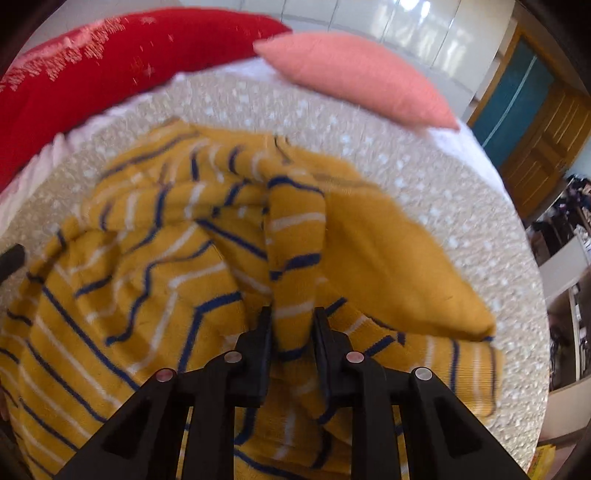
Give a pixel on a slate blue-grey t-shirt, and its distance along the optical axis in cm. There isn't a slate blue-grey t-shirt in this view.
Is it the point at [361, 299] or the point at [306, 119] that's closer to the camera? The point at [361, 299]
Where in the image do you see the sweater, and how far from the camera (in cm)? [296, 259], 11.9 centimeters
